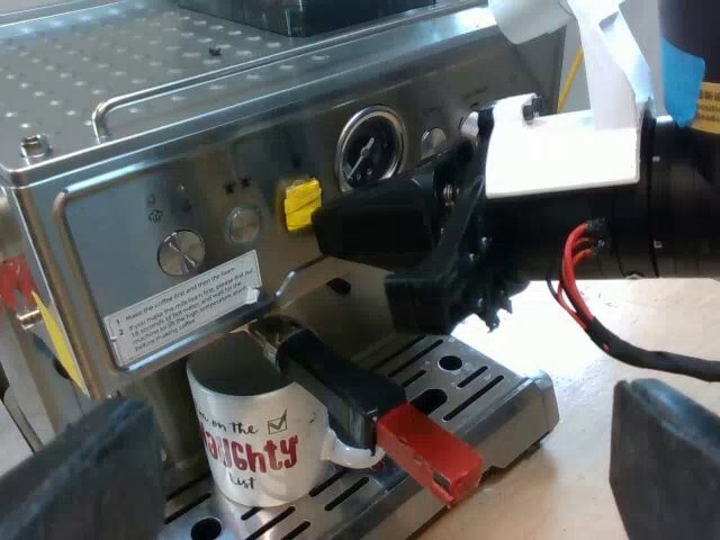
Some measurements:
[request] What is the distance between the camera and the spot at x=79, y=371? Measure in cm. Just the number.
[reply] 26.6
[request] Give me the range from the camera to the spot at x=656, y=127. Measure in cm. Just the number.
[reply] 25.1
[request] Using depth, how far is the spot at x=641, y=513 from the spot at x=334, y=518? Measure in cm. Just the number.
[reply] 34.7
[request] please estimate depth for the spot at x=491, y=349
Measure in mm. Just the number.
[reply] 643
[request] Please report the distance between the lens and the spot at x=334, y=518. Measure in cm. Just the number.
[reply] 42.9
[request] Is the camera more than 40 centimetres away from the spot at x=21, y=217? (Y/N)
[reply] N.
